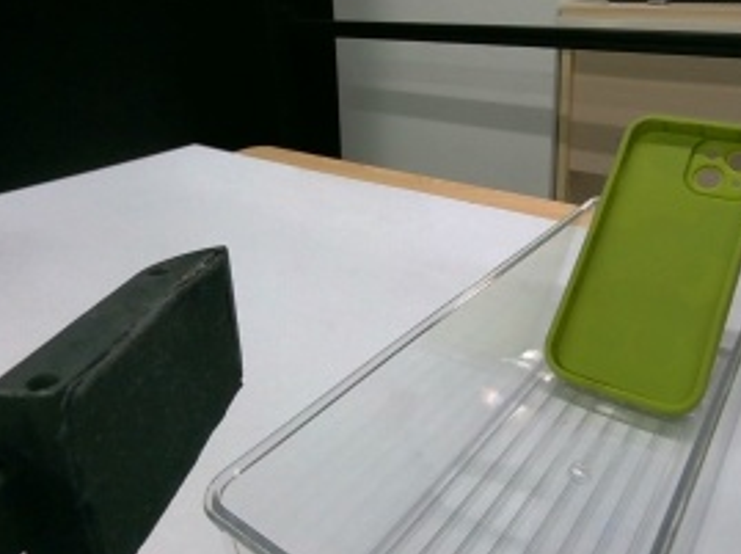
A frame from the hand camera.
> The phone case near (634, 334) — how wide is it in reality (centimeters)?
Around 7.4cm
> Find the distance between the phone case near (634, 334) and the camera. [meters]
Around 0.283m
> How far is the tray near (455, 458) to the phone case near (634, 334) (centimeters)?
Around 10.3cm
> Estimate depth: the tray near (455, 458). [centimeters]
Around 24.5cm
